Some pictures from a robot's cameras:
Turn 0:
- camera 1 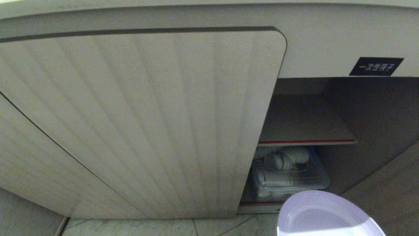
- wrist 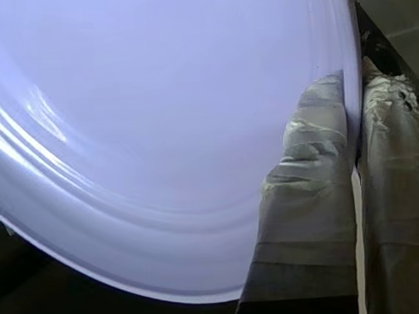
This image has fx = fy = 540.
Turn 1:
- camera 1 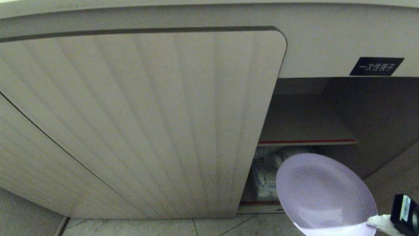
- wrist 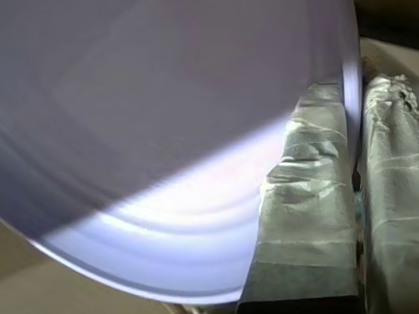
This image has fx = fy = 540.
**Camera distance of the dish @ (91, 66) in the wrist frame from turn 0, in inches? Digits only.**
8.7

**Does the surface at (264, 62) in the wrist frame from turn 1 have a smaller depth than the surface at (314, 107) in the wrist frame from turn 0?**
no

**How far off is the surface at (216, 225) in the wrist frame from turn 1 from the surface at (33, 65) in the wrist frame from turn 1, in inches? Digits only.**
4.0

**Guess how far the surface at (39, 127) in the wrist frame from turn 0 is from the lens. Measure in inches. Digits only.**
9.5

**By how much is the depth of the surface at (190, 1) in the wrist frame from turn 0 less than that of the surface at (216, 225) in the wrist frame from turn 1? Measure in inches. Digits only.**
1.1

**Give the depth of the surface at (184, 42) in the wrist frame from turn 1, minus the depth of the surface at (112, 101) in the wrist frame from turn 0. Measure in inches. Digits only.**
-1.3

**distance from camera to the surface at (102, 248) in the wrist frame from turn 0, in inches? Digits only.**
8.9

